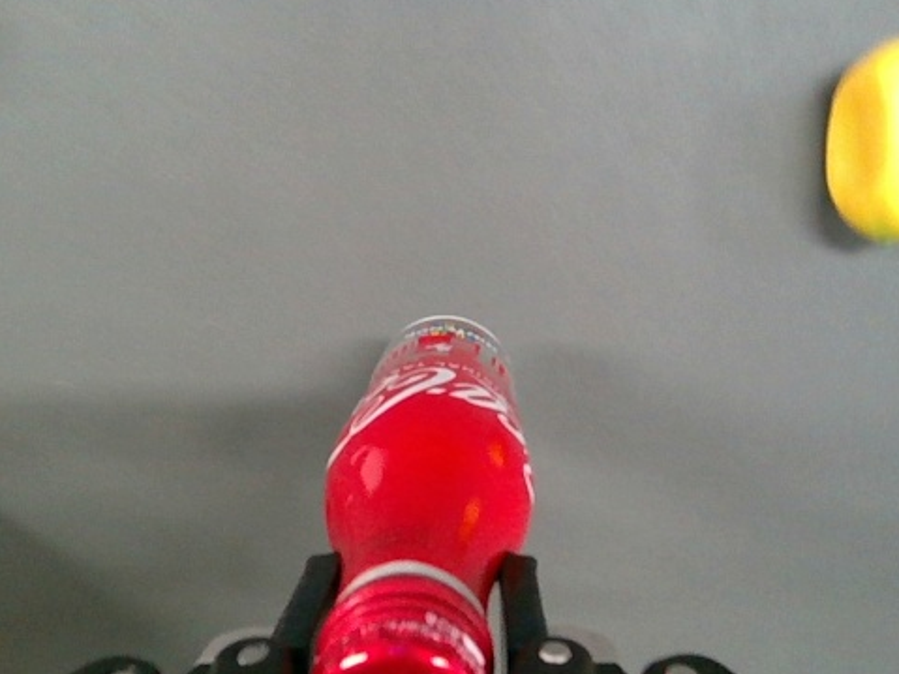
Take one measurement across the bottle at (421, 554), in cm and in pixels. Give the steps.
Actual span ≈ 3.4 cm
Opposite edges: (333, 548), (502, 560)
Apparent span = √((502 − 333)² + (560 − 548)²) = 169 px
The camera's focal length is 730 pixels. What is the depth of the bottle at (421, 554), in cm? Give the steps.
Distance from the camera = focal length × actual span / apparent span = 730 × 3.4 / 169 = 14.7 cm
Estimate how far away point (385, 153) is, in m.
0.349
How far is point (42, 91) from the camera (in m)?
0.343
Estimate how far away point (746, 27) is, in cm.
33.7
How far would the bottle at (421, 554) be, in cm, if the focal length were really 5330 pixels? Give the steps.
Distance from the camera = focal length × actual span / apparent span = 5330 × 3.4 / 169 = 107.2 cm
